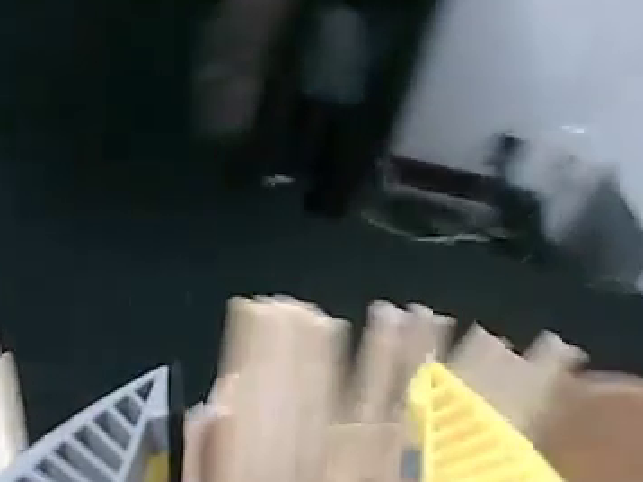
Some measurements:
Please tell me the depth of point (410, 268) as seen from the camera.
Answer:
Its depth is about 19.1 inches.
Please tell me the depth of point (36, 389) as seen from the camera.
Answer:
Its depth is about 14.0 inches.
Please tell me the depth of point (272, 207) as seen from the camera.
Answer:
Its depth is about 19.4 inches.
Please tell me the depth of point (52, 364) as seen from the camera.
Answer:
Its depth is about 14.4 inches.
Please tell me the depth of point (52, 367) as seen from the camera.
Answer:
Its depth is about 14.4 inches.
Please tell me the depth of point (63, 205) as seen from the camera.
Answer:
Its depth is about 17.4 inches.
